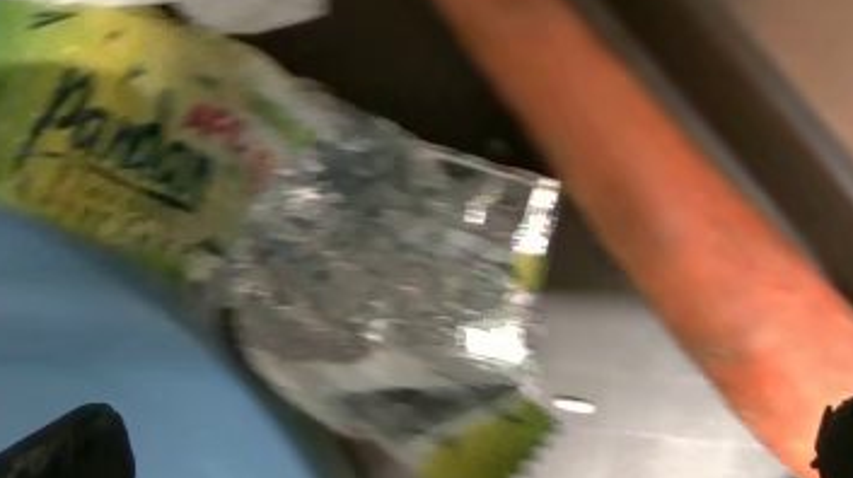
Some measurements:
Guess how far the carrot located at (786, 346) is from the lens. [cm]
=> 13.2
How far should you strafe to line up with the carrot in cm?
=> 5.3 to the right
